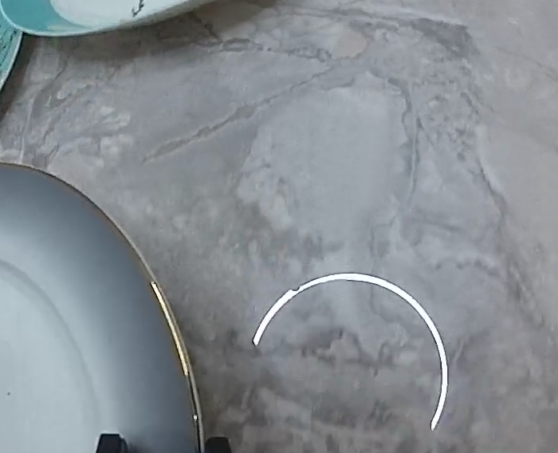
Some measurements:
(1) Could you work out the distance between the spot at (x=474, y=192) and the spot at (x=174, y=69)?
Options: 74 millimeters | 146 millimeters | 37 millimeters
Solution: 146 millimeters
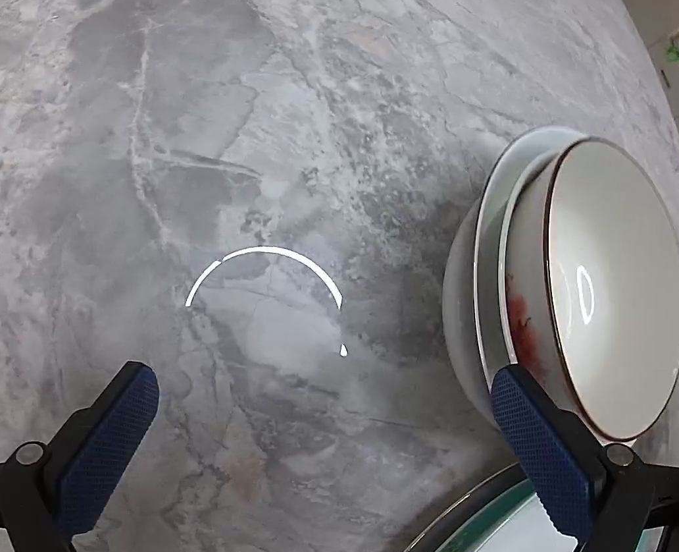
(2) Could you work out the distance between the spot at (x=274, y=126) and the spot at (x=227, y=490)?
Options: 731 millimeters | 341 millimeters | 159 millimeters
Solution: 159 millimeters
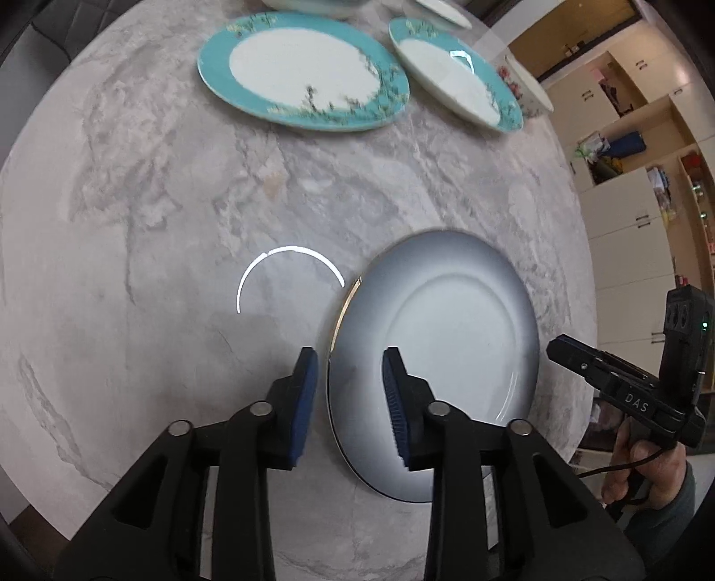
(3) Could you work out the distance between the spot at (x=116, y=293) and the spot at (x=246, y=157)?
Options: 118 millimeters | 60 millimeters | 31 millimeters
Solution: 118 millimeters
